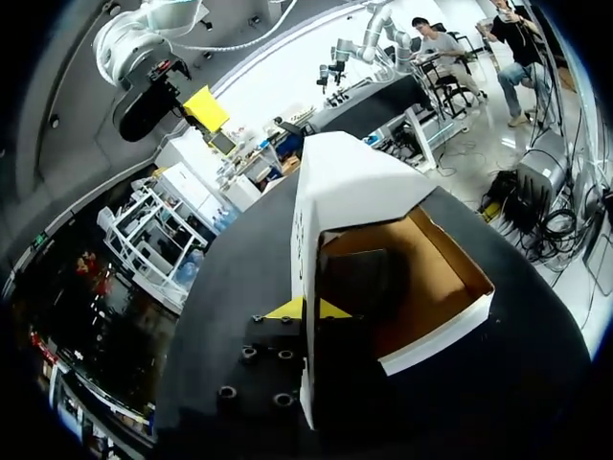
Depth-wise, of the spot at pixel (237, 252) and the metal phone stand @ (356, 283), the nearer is the metal phone stand @ (356, 283).
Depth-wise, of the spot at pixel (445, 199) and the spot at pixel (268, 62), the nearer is the spot at pixel (445, 199).
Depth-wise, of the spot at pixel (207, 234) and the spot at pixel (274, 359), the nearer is the spot at pixel (274, 359).
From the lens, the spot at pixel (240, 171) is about 4.3 m away.
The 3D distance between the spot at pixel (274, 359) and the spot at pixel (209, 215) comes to 4.3 m.
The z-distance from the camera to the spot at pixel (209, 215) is 3.8 m.
